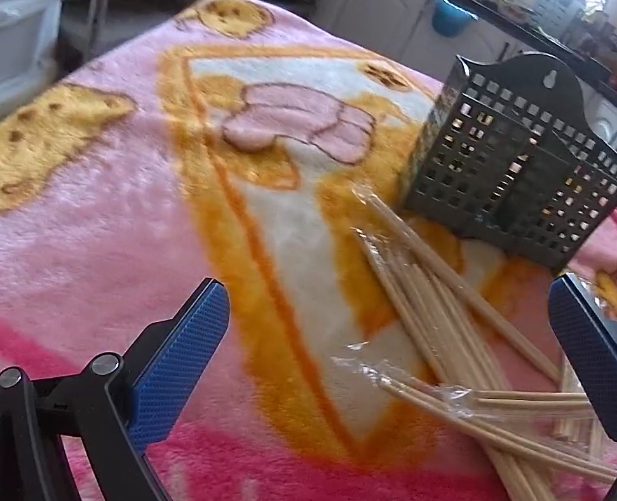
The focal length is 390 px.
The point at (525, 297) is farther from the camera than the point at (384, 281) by 3.7 centimetres.
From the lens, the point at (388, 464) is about 16.3 centimetres away.
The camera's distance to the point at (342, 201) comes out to 29.2 centimetres.
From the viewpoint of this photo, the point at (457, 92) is 24.3 centimetres away.
